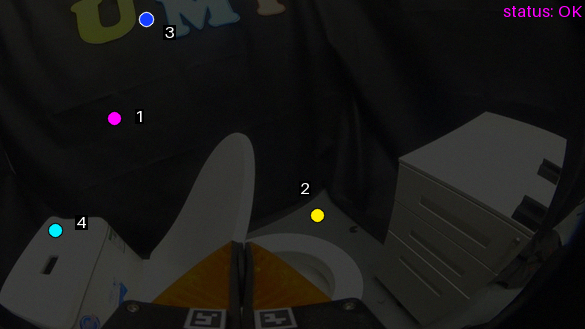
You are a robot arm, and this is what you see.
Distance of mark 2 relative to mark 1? 1093 millimetres
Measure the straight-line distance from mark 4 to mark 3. 1072 millimetres
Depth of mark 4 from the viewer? 318 millimetres
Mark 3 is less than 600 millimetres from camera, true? no
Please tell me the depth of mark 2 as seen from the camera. 1221 millimetres
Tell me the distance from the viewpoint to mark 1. 818 millimetres
